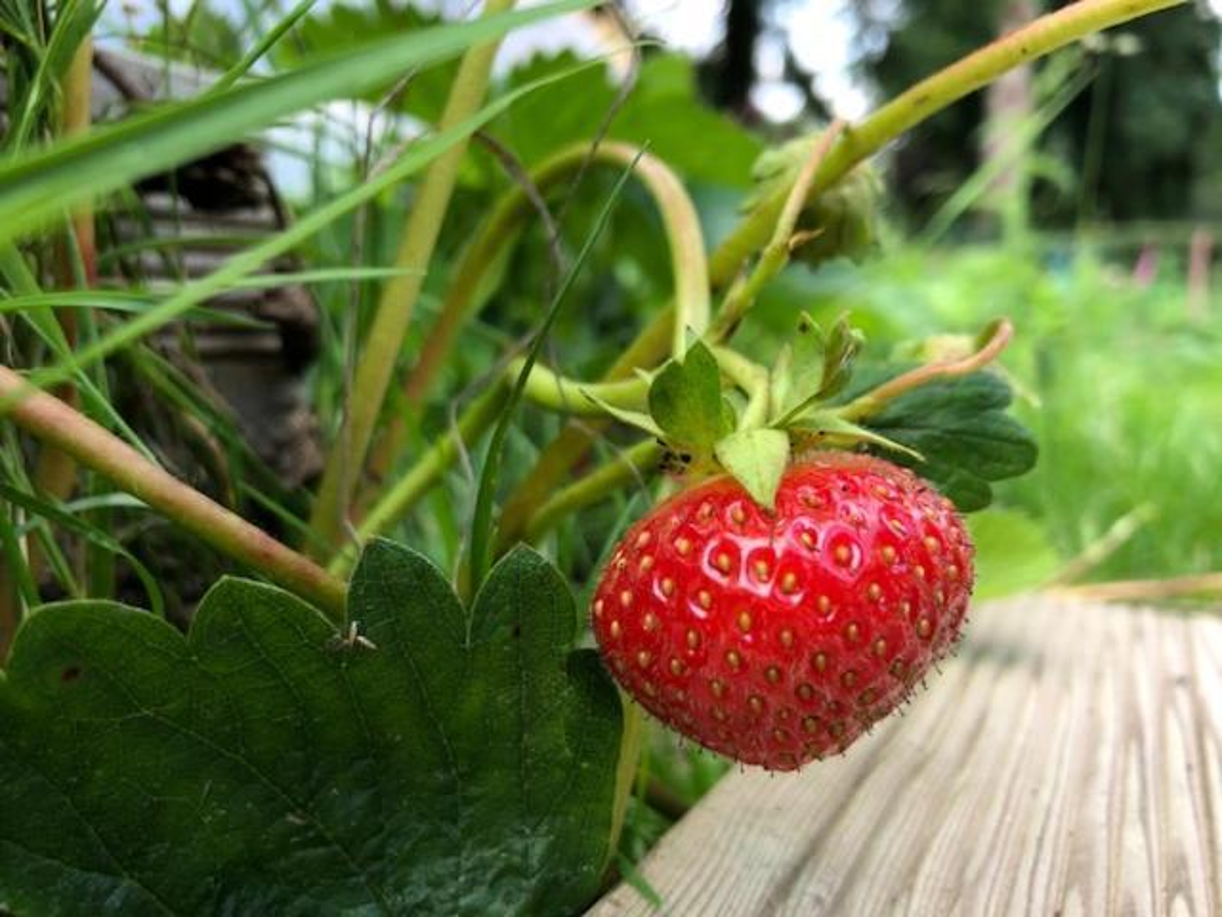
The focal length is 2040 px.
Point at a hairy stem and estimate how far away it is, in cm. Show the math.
Location: (930, 373)
Endpoints: (841, 415), (1012, 335)
Apparent size = sqrt((1012 - 841)^2 + (415 - 335)^2) = 189 px
Actual size: about 1.9 cm
Distance from the camera = focal length * actual size / apparent size = 2040 * 1.9 / 189 = 20.5 cm
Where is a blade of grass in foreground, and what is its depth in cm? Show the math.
Location: (281, 241)
Endpoints: (0, 407), (590, 63)
Apparent size = sqrt((590 - 0)^2 + (407 - 63)^2) = 683 px
Actual size: about 4.8 cm
Distance from the camera = focal length * actual size / apparent size = 2040 * 4.8 / 683 = 14.3 cm
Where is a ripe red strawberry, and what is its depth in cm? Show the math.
Location: (785, 606)
Endpoints: (610, 663), (969, 549)
Apparent size = sqrt((969 - 610)^2 + (663 - 549)^2) = 377 px
Actual size: about 3.4 cm
Distance from the camera = focal length * actual size / apparent size = 2040 * 3.4 / 377 = 18.4 cm
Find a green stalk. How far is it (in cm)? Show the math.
Location: (594, 488)
Endpoints: (524, 532), (661, 447)
Apparent size = sqrt((661 - 524)^2 + (532 - 447)^2) = 161 px
Actual size: about 1.8 cm
Distance from the camera = focal length * actual size / apparent size = 2040 * 1.8 / 161 = 22.8 cm
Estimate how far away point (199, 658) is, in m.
0.182
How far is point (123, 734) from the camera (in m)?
0.181
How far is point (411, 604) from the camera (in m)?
0.186
